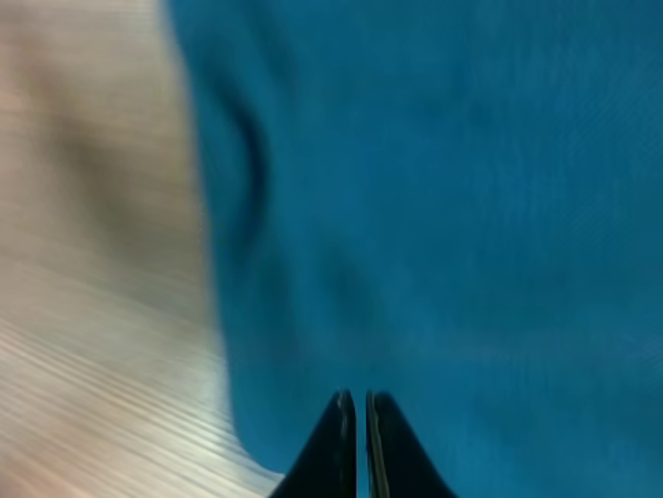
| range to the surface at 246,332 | 20.4 centimeters |
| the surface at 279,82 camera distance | 17.4 centimeters |
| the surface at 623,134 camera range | 12.7 centimeters |
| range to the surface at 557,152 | 13.5 centimeters |
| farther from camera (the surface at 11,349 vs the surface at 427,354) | the surface at 11,349 |
